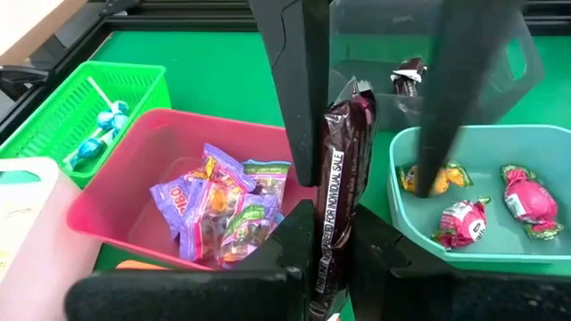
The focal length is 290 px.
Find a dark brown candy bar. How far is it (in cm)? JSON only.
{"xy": [348, 123], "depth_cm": 7.8}
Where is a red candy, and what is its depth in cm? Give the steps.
Location: (462, 219)
Edge pixels: (458, 201), (465, 245)
Apparent span = √((465 − 458)² + (245 − 201)²) = 45 px
Physical span ≈ 3.5 cm
Depth = focal length × physical span / apparent span = 290 × 3.5 / 45 = 22.6 cm
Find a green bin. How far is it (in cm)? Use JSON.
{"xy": [60, 124], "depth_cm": 31.7}
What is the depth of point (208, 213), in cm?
23.9
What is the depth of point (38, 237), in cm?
19.8
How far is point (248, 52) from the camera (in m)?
0.423
